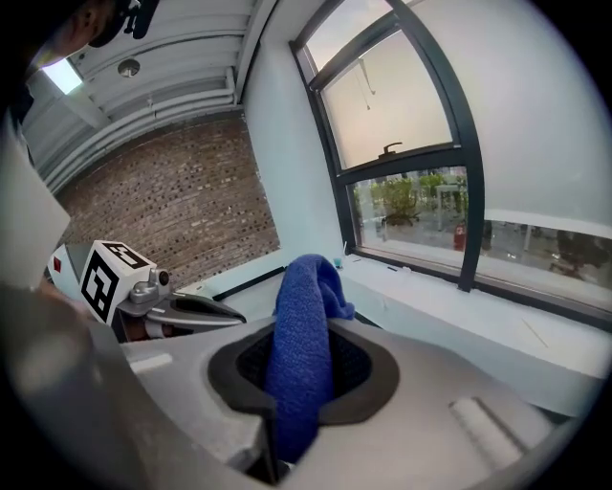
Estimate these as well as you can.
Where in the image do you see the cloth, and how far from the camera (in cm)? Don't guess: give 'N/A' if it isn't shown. (300, 338), 6.3 centimetres
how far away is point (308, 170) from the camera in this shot Approximately 103.3 centimetres.
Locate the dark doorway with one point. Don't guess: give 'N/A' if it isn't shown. N/A
